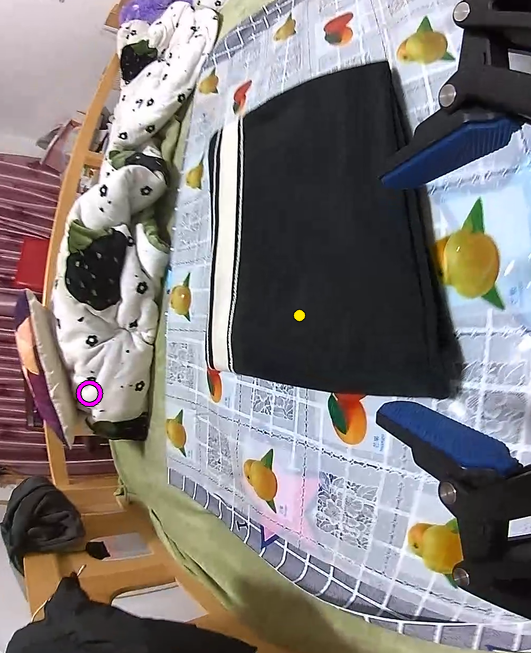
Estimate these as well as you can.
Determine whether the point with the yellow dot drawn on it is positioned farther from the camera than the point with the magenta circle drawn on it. no
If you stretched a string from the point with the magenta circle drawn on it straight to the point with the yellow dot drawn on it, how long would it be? 55.9 centimeters
